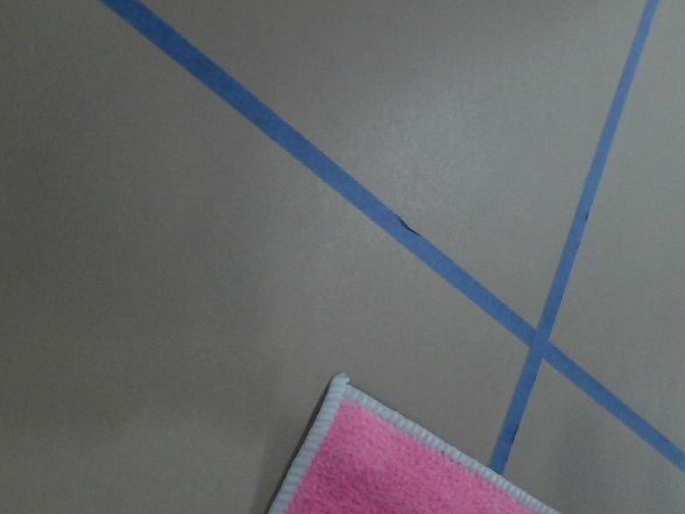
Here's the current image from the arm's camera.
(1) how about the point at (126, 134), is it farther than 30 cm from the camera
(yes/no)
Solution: no
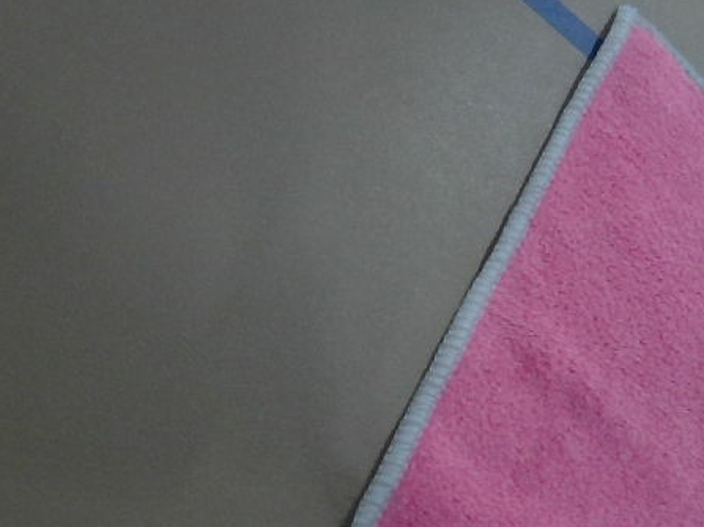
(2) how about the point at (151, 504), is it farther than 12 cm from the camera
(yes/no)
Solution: yes
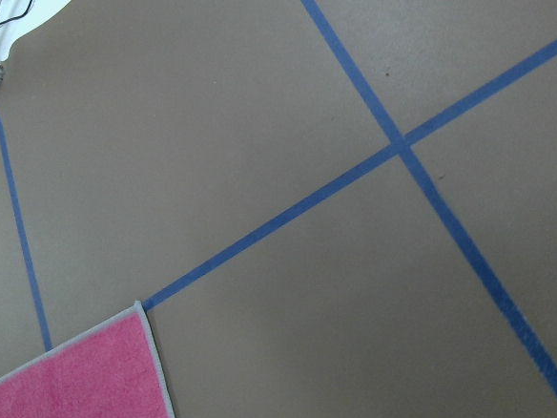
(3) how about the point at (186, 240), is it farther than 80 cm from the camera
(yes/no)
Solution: no
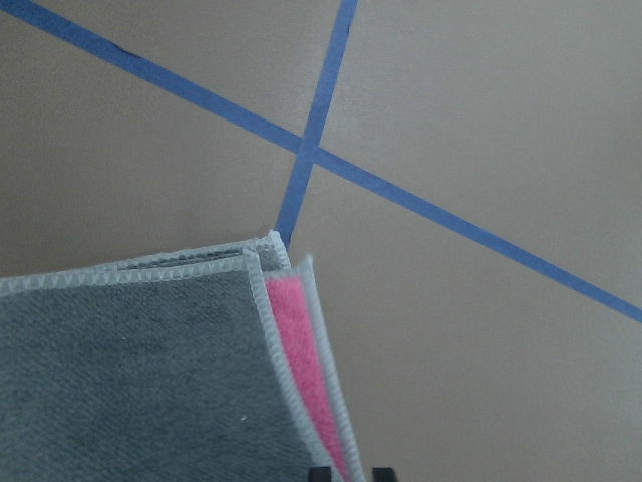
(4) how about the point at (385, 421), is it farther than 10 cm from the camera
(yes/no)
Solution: yes
